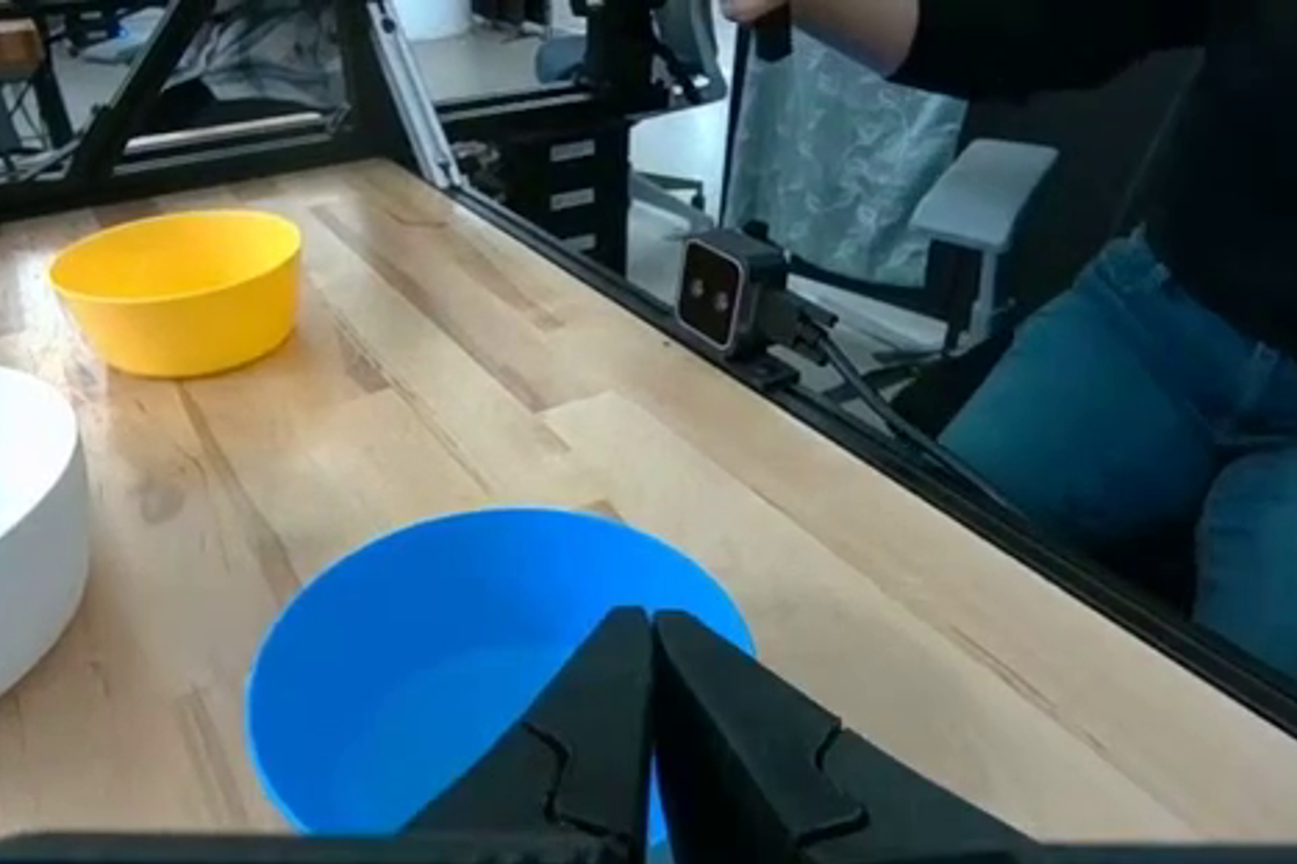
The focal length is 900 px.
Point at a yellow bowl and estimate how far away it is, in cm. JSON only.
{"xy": [168, 268], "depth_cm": 49.8}
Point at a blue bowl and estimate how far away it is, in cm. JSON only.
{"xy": [429, 634], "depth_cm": 27.4}
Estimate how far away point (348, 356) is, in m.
0.461
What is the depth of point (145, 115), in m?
0.659
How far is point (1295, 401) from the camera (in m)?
0.468
